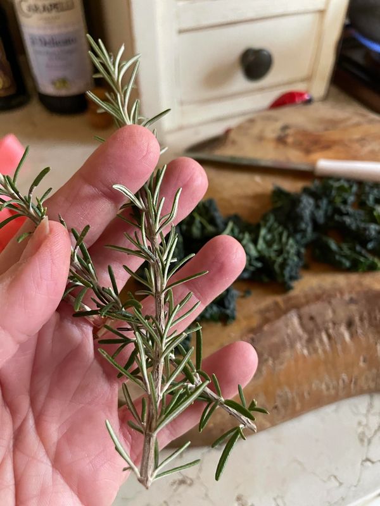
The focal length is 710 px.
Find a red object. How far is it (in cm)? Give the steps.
Pixel: (292, 98)
Edges: (269, 105), (311, 95)
Size in the image = √((311 − 269)² + (105 − 95)²) = 43 px
Physical size ≈ 3.6 cm
Distance from the camera = focal length × physical size / size in the image = 710 × 3.6 / 43 = 59.4 cm
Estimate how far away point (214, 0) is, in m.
0.519
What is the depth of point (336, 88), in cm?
65.7
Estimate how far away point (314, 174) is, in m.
0.527
